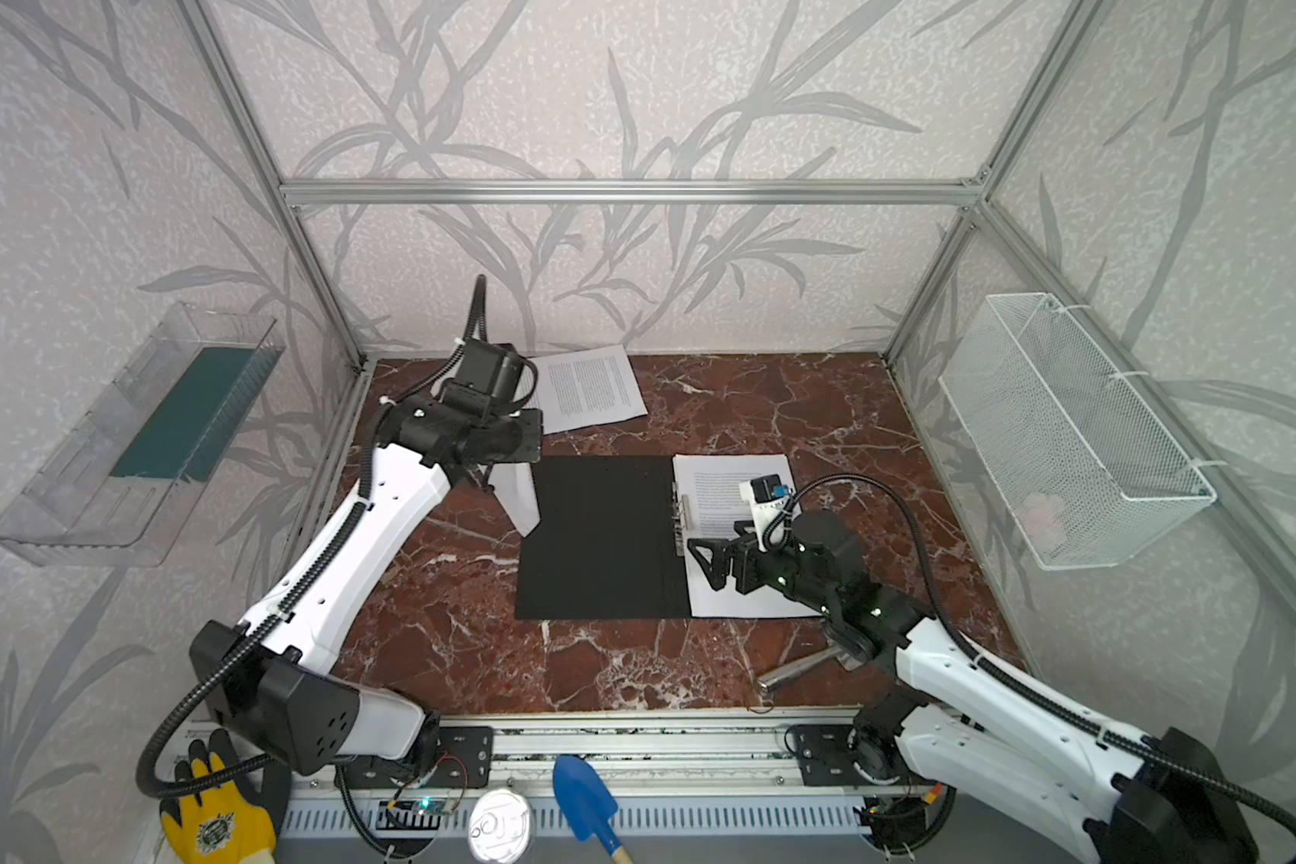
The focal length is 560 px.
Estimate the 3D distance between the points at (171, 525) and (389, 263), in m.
0.630
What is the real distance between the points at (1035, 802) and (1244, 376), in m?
0.498
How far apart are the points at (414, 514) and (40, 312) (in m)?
0.454
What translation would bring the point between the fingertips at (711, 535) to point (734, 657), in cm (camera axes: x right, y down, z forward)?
4.0, 18.9, 2.7
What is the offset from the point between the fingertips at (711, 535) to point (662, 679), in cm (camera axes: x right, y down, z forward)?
-7.0, 21.4, 1.0
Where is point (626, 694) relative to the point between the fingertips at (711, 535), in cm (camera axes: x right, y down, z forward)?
-12.3, 22.8, -0.5
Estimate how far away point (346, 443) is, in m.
1.112
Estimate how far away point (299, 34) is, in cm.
79.1
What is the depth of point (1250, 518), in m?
0.574
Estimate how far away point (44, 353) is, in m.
0.577
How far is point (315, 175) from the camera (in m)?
0.954
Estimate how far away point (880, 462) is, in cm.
106.8
